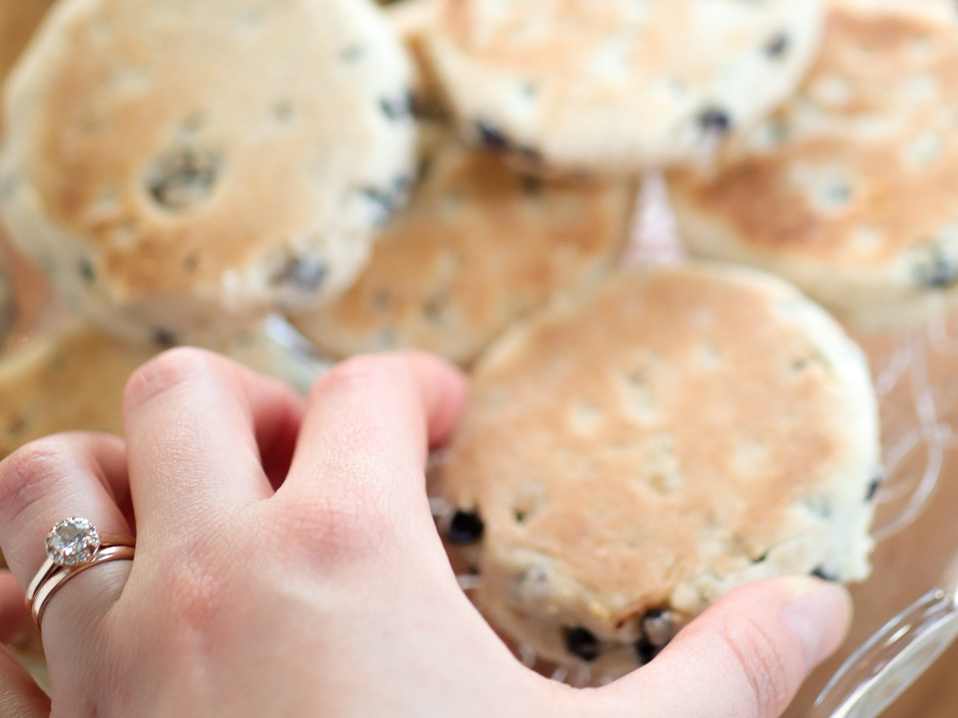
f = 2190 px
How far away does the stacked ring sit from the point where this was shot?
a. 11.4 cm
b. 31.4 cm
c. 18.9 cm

b

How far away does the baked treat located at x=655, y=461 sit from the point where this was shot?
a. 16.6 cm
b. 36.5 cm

b

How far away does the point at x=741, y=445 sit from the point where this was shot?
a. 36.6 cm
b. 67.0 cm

a

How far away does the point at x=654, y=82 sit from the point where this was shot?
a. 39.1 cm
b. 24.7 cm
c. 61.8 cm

a

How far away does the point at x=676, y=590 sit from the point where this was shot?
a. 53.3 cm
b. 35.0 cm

b

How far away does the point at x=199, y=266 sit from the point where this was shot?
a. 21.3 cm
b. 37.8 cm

b

